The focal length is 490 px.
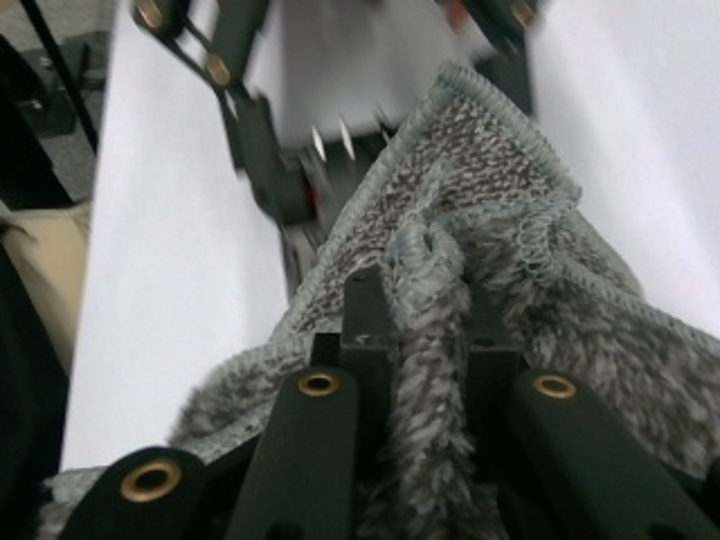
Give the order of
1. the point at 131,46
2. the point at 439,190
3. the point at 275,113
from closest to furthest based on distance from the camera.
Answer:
the point at 439,190 → the point at 275,113 → the point at 131,46

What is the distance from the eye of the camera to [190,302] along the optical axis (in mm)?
162

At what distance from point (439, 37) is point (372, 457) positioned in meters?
0.187

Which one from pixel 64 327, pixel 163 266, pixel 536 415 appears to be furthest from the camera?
pixel 64 327

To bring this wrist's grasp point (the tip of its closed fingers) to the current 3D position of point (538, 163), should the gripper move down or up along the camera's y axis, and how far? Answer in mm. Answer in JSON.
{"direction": "up", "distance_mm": 30}

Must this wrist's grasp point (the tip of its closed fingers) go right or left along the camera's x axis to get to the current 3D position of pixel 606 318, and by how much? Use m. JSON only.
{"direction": "right", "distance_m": 0.042}

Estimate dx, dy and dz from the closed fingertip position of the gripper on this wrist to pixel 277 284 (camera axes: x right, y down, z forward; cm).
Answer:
(-3.5, -0.2, 5.0)

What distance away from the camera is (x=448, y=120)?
119 millimetres

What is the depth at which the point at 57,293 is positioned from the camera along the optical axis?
0.890 ft

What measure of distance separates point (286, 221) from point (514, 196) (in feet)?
0.168

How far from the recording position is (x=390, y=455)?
0.234 ft

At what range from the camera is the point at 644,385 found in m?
0.093

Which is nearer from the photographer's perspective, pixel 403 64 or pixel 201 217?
pixel 201 217

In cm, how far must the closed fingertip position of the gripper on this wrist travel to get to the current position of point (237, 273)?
7.3

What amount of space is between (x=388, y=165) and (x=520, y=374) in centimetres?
6.3

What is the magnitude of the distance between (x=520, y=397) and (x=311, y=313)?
1.80 inches

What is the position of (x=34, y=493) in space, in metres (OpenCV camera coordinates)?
(-0.147, 0.101, 0.219)

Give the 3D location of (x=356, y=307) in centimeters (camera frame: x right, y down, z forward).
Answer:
(-0.1, 0.6, 8.4)

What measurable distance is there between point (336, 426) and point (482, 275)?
0.052m

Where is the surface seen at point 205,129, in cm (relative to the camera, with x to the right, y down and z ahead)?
(-6.2, -5.6, 19.5)

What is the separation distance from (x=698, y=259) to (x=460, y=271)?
0.362 ft

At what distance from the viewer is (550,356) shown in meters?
0.099

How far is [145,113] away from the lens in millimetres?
202

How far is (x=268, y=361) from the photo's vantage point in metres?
0.097

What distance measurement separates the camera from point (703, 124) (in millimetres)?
174

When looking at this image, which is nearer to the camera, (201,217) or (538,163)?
(538,163)

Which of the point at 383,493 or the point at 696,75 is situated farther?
the point at 696,75
